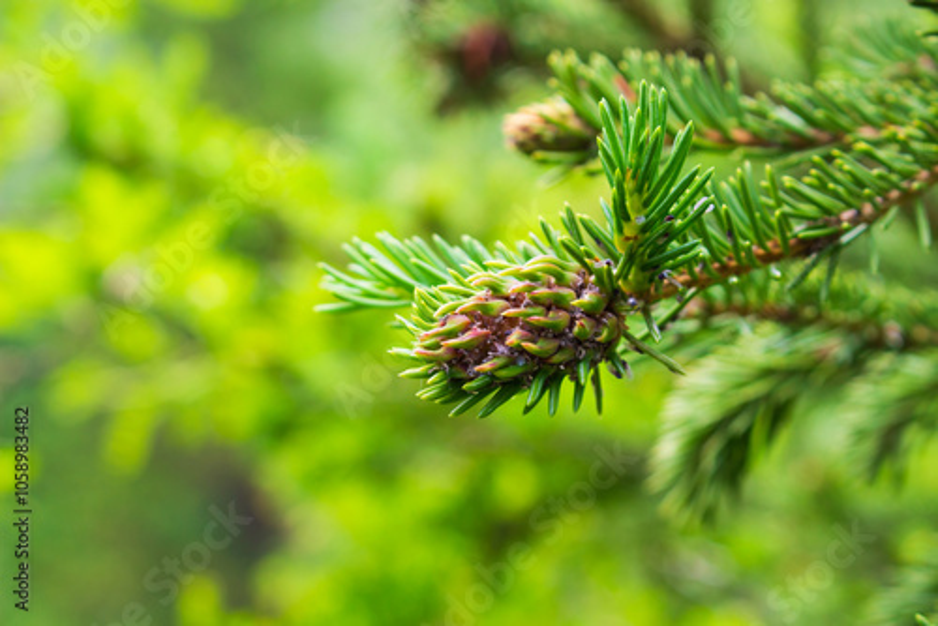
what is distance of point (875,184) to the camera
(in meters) 0.169 meters
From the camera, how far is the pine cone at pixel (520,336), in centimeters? 14.7 centimeters
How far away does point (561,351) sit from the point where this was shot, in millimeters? 150 millimeters
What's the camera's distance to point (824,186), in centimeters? 17.2 centimeters
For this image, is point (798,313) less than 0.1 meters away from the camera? No
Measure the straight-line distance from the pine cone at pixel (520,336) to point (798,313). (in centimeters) 7.2 centimeters
